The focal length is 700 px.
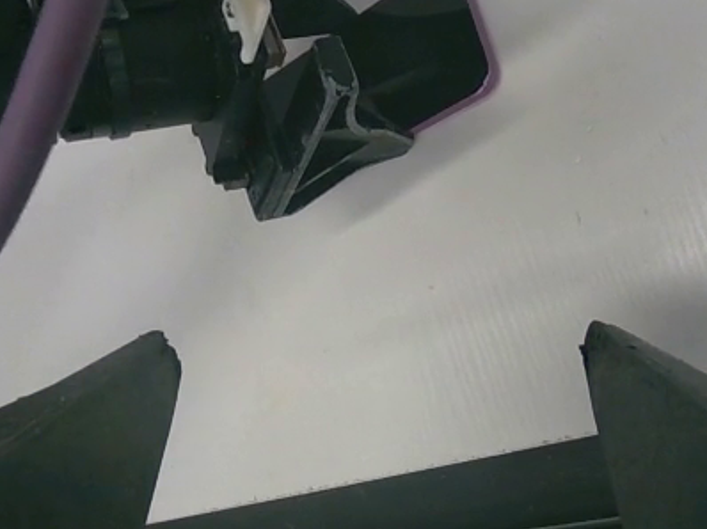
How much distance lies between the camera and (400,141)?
329 millimetres

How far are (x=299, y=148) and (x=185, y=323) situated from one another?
0.694ft

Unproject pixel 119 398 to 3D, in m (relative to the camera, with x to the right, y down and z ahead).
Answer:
(-0.039, 0.023, 0.119)

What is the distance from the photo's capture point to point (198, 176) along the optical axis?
1.428ft

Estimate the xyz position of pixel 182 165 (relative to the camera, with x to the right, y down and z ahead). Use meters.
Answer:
(-0.109, -0.063, 0.444)

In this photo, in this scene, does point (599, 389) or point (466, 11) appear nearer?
point (599, 389)

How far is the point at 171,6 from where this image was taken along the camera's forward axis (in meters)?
0.244

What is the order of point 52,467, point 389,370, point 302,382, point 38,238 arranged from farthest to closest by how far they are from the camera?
point 38,238
point 302,382
point 389,370
point 52,467

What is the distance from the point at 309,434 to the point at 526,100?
0.690ft

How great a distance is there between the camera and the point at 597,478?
0.951 ft

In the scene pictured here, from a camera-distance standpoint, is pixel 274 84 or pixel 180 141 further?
pixel 180 141

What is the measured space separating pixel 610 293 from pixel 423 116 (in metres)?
0.121

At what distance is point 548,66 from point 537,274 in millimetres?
91

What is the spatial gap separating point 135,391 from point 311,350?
0.257 metres

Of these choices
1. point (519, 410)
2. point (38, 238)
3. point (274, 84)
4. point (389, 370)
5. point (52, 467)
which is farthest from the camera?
point (38, 238)

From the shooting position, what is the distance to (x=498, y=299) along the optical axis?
1.032 ft

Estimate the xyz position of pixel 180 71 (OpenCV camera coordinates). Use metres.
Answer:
(-0.062, -0.069, 0.251)

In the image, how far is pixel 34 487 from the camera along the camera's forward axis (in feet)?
0.299

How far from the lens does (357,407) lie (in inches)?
14.33

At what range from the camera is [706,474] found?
91 mm

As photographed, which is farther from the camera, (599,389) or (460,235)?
(460,235)

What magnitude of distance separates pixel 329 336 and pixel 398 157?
103 mm

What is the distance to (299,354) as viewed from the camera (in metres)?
0.388
